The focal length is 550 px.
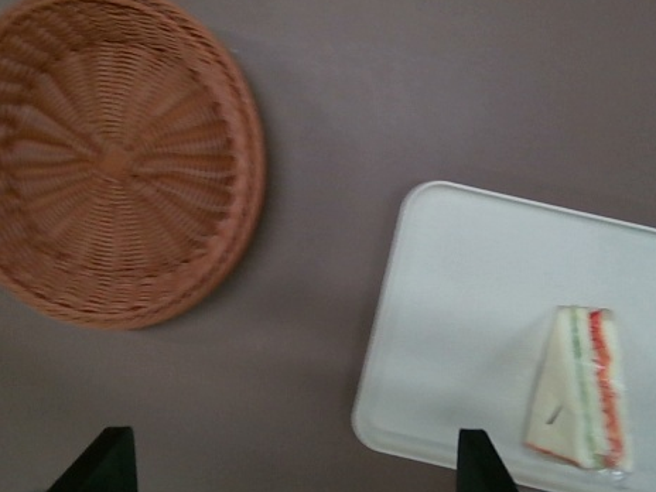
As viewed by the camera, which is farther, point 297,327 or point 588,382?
point 297,327

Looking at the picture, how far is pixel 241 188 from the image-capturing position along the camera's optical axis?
46.4 centimetres

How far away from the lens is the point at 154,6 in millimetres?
451

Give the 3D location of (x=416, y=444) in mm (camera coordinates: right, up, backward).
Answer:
(86, -194, -528)

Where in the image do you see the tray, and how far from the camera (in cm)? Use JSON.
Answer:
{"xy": [451, 279], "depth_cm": 50.6}

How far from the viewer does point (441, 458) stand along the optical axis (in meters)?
0.527

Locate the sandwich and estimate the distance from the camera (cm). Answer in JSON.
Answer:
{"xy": [578, 388], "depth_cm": 44.3}

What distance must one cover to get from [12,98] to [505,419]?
0.551 meters

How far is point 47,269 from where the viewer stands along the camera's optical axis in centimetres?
52.1

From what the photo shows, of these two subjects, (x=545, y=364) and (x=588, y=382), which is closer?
(x=588, y=382)

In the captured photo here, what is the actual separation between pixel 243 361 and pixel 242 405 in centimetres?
4.6

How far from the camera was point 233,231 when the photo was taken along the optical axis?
18.47 inches

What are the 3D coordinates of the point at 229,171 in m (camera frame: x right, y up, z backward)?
(-0.089, 0.067, -0.503)

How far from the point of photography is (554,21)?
0.473 metres

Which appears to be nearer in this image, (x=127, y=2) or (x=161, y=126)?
(x=127, y=2)

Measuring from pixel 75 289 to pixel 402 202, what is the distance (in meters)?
0.315

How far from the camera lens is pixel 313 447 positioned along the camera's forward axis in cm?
54.2

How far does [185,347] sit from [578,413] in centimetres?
36.2

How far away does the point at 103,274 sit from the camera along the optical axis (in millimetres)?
527

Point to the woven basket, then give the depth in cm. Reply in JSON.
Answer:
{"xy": [105, 174], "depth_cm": 51.8}
